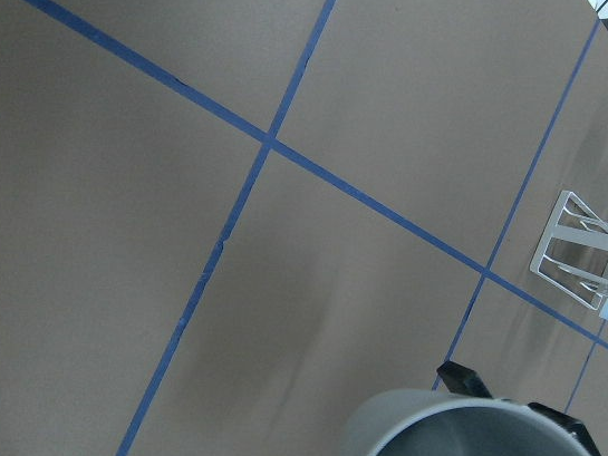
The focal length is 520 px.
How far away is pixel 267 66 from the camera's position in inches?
18.42

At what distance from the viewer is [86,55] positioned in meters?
0.384

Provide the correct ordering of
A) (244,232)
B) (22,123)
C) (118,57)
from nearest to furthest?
(22,123), (118,57), (244,232)

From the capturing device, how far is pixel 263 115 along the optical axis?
47.6 cm

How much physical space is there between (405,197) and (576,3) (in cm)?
38.0

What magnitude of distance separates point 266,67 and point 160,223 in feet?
0.549

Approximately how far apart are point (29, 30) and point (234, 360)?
13.01 inches

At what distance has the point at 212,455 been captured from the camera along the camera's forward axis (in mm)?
519

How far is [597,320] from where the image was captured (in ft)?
3.068

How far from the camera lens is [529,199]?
0.737 m

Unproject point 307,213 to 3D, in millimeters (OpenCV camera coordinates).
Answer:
(3, -15, 525)

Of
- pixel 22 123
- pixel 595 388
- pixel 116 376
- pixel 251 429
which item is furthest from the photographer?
pixel 595 388

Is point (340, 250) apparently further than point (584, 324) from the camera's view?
No

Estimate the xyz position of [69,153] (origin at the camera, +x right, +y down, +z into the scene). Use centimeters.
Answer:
(-17.6, -5.6, 39.1)

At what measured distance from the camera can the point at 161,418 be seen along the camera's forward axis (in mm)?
479

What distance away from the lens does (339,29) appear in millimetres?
502

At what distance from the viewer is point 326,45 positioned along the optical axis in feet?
1.632

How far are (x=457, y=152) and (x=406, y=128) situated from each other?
0.306ft

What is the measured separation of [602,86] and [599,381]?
567mm

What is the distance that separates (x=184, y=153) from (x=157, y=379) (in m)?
0.205

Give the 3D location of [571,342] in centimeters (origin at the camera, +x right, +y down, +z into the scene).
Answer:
(46.6, 20.0, 89.7)

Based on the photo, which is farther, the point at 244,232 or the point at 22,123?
the point at 244,232

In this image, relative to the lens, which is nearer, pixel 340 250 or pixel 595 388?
pixel 340 250
